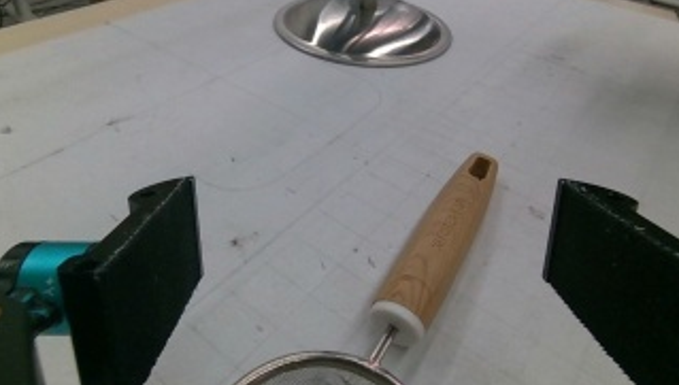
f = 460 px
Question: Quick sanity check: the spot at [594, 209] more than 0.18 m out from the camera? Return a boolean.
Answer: false

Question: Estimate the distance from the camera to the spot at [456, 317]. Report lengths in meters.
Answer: ~0.183 m

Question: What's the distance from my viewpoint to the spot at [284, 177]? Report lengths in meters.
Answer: ~0.237 m

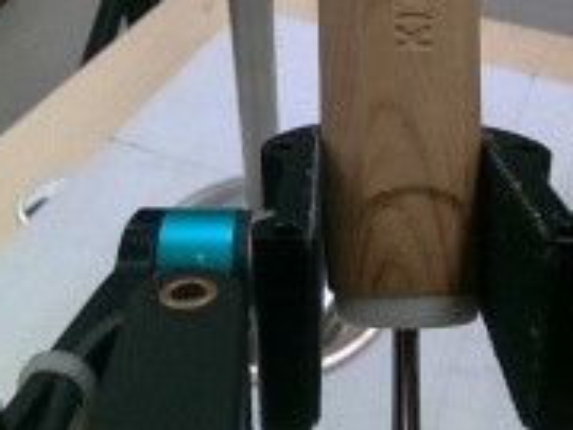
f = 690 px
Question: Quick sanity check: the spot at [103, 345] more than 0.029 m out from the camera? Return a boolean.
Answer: true

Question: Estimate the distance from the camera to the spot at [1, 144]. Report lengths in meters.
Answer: ~0.501 m

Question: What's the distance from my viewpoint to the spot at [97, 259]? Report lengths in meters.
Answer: ~0.406 m

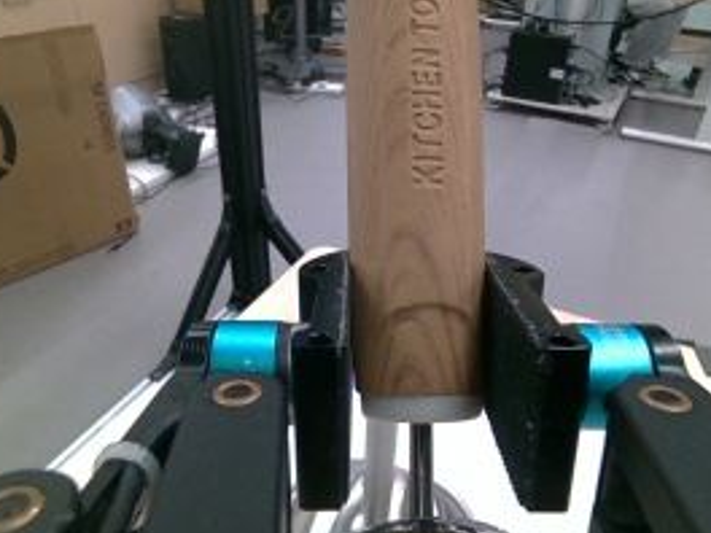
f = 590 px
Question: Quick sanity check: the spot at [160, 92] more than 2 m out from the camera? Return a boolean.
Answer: true

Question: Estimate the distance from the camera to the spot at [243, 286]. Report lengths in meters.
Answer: ~1.530 m

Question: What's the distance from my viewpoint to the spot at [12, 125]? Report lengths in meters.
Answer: ~1.527 m

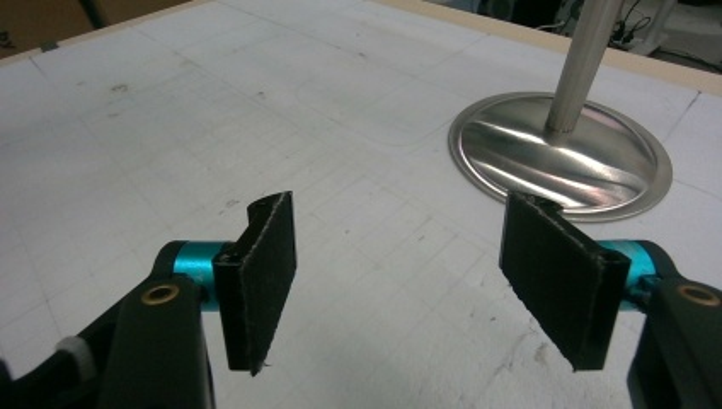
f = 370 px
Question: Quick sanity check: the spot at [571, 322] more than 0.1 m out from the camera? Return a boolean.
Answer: false

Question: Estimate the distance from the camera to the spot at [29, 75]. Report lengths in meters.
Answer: ~0.414 m

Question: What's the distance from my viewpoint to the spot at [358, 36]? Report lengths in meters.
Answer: ~0.431 m

